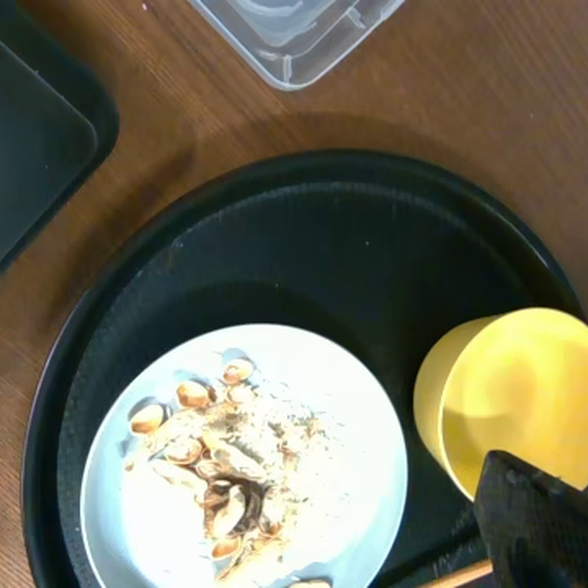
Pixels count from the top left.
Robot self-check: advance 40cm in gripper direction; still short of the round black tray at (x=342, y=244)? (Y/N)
N.
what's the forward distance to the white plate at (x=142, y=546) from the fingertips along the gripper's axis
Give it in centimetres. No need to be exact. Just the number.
13
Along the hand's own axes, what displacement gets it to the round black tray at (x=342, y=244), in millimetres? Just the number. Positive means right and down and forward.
(70, 40, 228)
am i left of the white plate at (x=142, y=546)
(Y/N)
N.
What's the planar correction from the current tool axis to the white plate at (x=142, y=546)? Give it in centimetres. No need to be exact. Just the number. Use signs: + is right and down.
(-5, 19)
